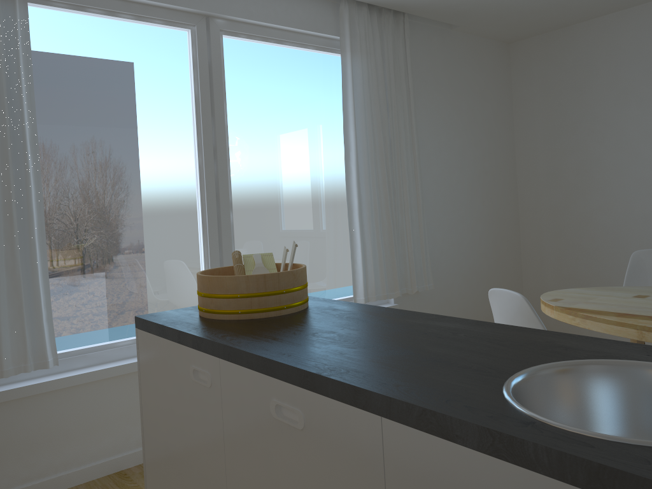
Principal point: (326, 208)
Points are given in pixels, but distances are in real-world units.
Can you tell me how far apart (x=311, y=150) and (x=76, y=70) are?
1.55 meters

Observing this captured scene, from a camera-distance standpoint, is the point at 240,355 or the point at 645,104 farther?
the point at 645,104

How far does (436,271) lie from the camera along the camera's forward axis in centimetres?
448

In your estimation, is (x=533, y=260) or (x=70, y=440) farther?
(x=533, y=260)

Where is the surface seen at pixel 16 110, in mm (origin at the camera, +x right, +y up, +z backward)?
(-1427, 455, -2602)

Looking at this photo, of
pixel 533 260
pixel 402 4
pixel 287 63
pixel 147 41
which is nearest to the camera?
pixel 147 41

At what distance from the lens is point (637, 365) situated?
108cm

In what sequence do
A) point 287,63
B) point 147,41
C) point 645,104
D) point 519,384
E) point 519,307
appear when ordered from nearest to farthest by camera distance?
point 519,384
point 519,307
point 147,41
point 287,63
point 645,104

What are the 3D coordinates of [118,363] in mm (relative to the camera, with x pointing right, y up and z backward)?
(-1065, -794, -2887)

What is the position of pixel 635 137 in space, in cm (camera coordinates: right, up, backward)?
(242, 56, -441)

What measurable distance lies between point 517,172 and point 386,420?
461 centimetres

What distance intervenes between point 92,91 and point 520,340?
8.28ft

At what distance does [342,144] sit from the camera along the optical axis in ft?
13.2

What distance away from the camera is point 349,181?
3.89 meters

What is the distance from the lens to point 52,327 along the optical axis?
2670mm

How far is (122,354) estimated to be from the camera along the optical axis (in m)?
2.97

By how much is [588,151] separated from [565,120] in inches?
13.3

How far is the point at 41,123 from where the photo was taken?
2795 mm

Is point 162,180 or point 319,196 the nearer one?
point 162,180

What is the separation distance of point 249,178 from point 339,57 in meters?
1.17

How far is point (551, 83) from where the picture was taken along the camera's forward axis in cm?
493

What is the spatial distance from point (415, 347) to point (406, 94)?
126 inches

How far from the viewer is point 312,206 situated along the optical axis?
3.84m
